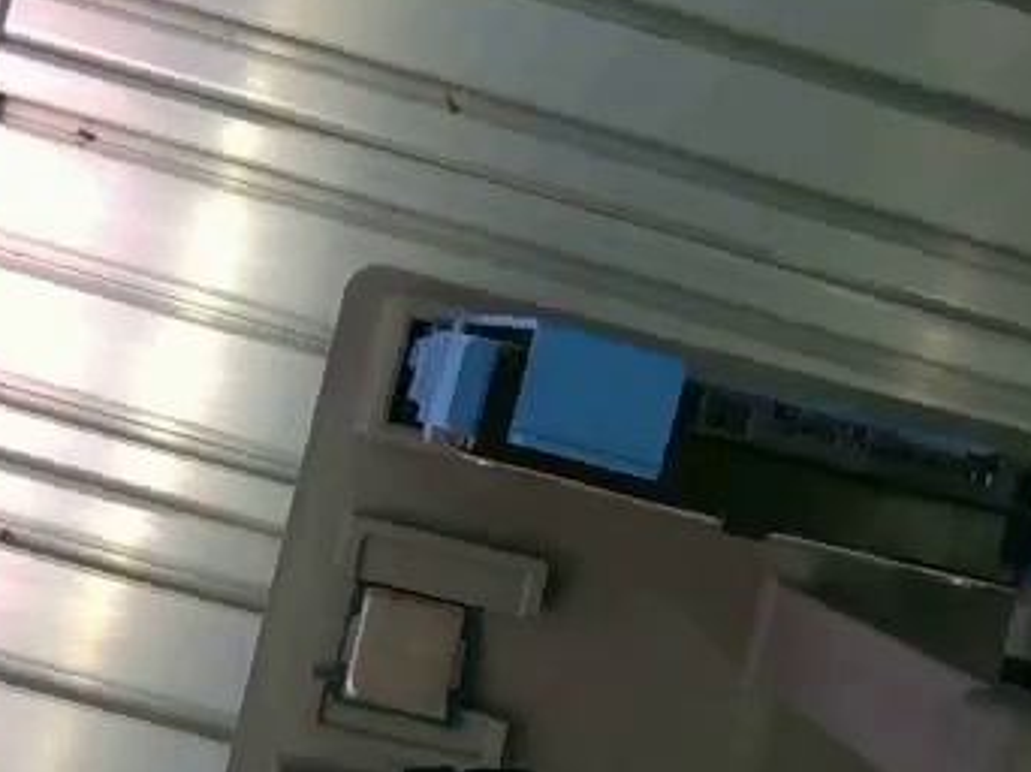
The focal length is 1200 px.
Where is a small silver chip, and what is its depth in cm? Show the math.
Pixel: (408, 640)
Endpoints: (391, 711), (416, 599)
Size in the image = sqrt((416 - 391)^2 + (711 - 599)^2) = 115 px
Actual size ≈ 3.2 cm
Depth = focal length * actual size / size in the image = 1200 * 3.2 / 115 = 33.4 cm
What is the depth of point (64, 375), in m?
0.353
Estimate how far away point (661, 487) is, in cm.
20.2
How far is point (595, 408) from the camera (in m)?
0.197
